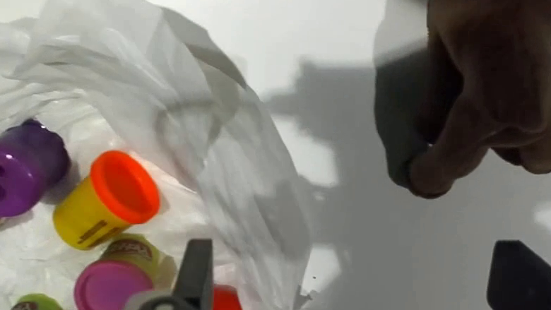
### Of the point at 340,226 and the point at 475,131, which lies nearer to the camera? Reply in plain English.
It looks like the point at 475,131 is nearer.

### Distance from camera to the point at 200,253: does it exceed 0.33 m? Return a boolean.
False

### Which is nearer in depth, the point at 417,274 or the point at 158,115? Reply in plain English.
That would be the point at 158,115.

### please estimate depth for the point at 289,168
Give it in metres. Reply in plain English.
It's roughly 0.34 m from the lens.

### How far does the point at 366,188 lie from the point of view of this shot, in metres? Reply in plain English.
Estimated at 0.36 m.

